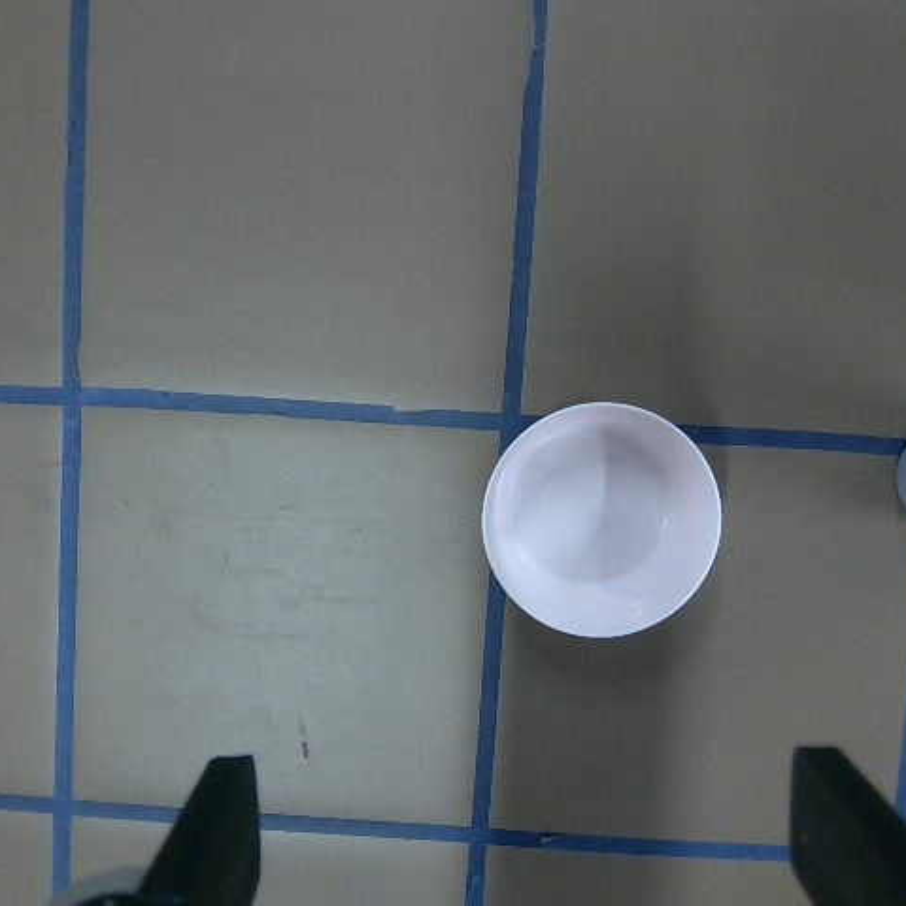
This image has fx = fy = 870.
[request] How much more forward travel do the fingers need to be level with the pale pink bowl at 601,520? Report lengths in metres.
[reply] roughly 0.319 metres
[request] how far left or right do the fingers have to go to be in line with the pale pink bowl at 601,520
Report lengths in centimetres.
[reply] 7.0 centimetres right
